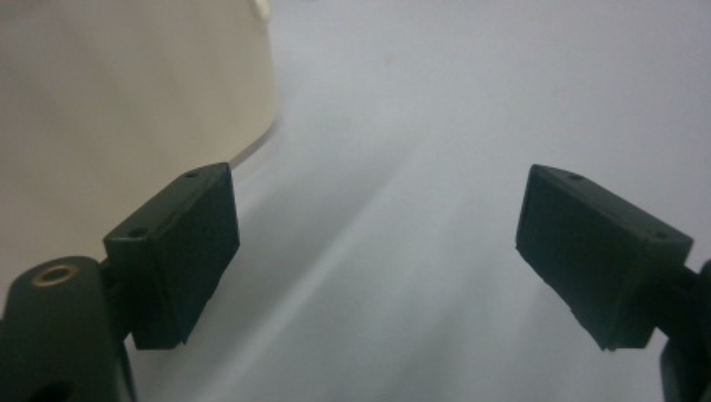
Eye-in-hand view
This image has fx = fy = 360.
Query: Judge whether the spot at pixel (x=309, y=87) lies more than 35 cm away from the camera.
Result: No.
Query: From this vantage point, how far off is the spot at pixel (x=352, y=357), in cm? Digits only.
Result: 11.0
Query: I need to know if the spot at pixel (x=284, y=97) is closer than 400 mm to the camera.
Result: Yes.
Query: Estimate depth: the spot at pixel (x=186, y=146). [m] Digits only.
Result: 0.122
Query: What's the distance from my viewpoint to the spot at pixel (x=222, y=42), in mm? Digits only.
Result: 109
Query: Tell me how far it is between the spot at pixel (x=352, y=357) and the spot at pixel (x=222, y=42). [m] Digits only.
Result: 0.104
